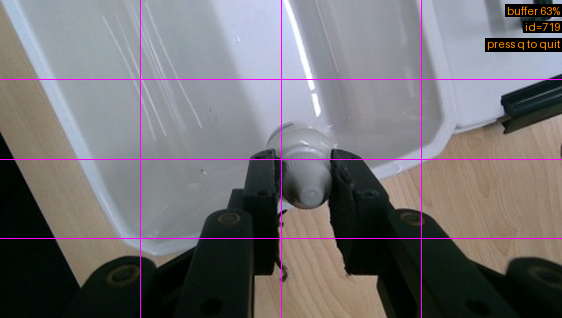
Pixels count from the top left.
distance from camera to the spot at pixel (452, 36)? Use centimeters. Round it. 23 cm
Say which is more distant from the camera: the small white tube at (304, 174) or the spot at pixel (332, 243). the spot at pixel (332, 243)
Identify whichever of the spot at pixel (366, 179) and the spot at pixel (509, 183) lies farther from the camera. the spot at pixel (509, 183)
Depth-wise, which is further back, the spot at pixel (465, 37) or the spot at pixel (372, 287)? the spot at pixel (372, 287)
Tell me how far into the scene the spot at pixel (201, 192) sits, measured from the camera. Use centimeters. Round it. 25 cm
